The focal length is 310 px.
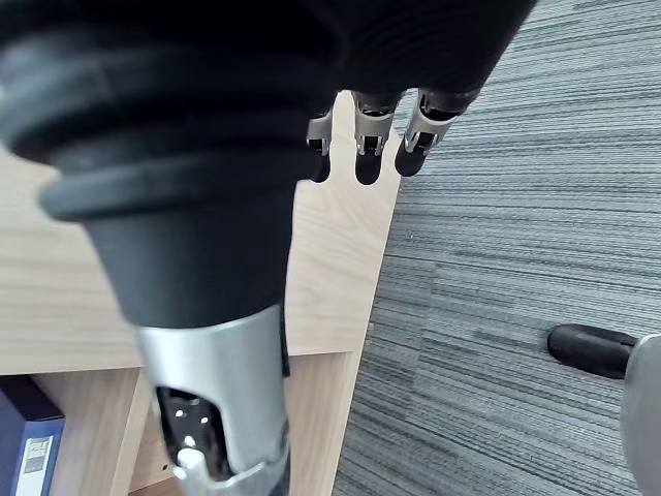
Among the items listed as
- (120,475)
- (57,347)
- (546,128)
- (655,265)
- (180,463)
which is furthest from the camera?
(546,128)

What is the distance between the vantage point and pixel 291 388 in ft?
2.21

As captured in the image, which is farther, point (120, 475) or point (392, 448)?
point (392, 448)

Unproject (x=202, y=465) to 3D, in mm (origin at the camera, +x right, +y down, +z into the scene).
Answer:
(-23, 40, 60)

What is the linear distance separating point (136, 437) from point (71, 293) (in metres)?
0.17

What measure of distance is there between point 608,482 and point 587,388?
13.1 cm

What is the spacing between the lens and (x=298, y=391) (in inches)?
26.00

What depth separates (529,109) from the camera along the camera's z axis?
0.59m

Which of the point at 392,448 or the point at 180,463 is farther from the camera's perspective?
the point at 392,448

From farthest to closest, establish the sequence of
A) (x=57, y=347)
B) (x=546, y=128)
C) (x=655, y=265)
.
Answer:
(x=546, y=128), (x=655, y=265), (x=57, y=347)

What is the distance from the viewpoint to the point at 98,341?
231 millimetres

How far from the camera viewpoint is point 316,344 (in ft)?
1.68

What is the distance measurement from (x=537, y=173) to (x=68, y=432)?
2.591 feet

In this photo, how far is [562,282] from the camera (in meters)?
0.51

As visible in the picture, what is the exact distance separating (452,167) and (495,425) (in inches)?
19.25

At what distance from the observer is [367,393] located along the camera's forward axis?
0.65 metres

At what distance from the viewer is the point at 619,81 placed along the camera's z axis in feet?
1.71

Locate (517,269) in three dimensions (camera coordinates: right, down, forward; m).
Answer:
(0.347, 0.016, 0.551)

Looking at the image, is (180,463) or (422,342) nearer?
(180,463)

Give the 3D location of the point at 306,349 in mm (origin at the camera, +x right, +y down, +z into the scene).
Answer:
(-25, 141, 491)

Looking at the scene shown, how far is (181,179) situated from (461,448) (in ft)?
2.15

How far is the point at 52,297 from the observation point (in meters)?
0.20

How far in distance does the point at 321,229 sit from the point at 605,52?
2.007 feet
